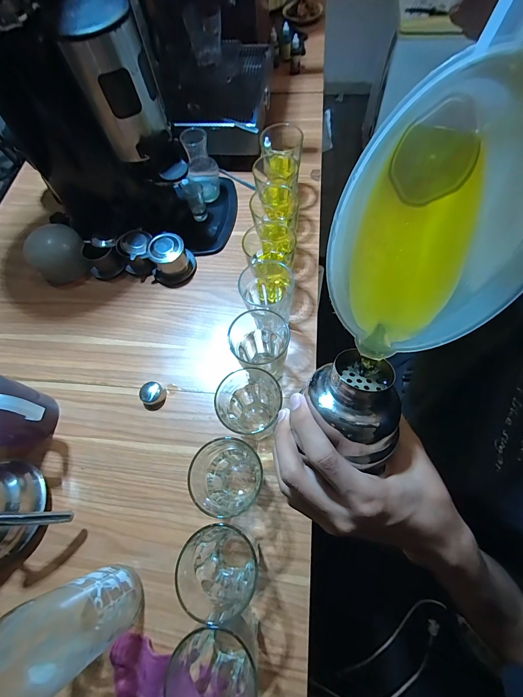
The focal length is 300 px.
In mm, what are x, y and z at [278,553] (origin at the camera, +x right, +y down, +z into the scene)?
(25, 293, 420)

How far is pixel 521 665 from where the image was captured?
0.800ft

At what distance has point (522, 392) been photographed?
0.231 m

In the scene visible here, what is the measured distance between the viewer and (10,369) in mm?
581

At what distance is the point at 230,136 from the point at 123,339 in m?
0.580

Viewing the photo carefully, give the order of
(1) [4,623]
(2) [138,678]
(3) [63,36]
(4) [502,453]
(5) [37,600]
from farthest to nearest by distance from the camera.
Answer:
(3) [63,36]
(2) [138,678]
(5) [37,600]
(1) [4,623]
(4) [502,453]

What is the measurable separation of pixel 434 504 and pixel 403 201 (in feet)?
0.845

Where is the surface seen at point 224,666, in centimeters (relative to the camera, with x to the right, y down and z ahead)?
(-4.6, 39.8, 36.4)

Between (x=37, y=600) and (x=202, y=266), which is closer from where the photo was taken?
(x=37, y=600)

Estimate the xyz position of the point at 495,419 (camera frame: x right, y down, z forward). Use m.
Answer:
(0.201, 0.062, 0.254)

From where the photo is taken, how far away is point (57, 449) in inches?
20.13

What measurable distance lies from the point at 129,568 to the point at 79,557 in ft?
0.270

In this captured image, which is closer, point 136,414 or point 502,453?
point 502,453

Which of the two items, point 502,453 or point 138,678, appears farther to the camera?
point 138,678

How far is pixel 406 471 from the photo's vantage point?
0.215m

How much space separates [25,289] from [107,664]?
682 mm

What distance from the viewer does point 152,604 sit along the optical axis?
410mm

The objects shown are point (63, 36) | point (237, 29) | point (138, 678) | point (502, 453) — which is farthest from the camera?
point (237, 29)

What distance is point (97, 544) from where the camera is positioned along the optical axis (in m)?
0.447

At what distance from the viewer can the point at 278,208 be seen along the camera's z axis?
611 millimetres

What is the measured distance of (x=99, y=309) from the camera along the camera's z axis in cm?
62.7

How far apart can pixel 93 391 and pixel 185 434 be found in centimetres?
19.5

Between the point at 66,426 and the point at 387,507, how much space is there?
53.8cm
